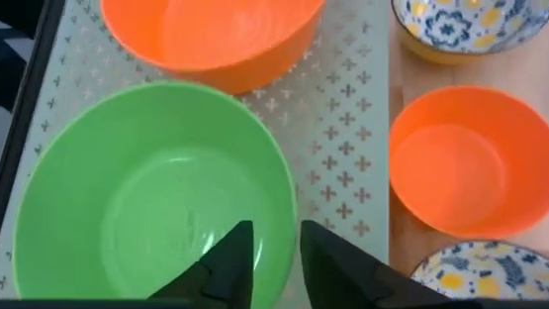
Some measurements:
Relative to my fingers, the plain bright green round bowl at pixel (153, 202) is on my left.
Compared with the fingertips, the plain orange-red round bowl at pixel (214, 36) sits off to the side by 3 cm left.
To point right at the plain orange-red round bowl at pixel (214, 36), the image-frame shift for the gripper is up.
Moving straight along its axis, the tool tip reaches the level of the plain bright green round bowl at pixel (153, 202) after 6 cm.
